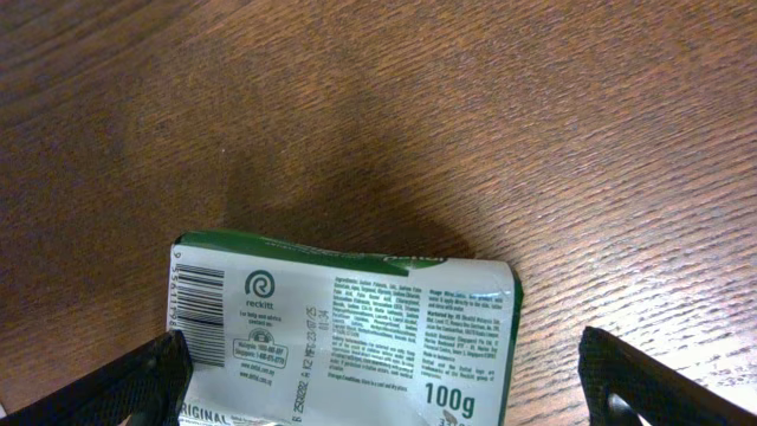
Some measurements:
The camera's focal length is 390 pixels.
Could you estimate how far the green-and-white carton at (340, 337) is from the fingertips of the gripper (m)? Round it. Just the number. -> 0.01
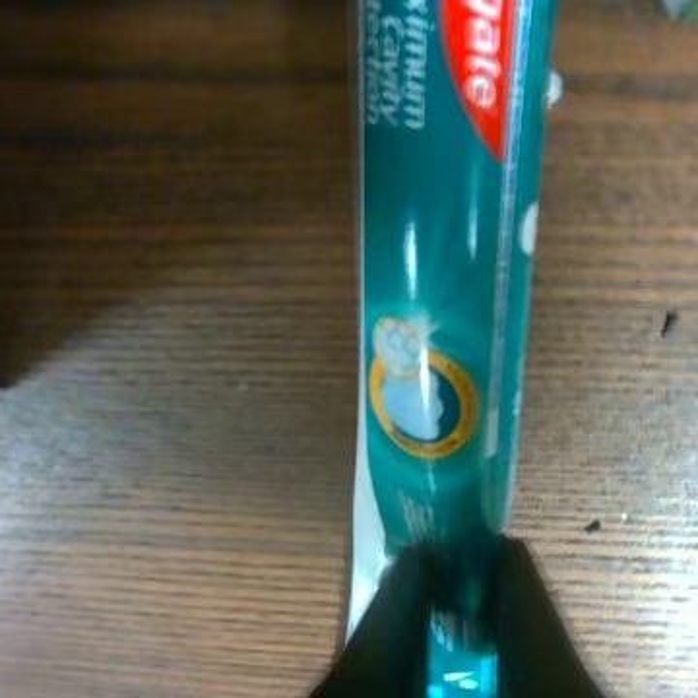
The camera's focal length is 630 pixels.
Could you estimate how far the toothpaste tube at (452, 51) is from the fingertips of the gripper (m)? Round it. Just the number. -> 0.07
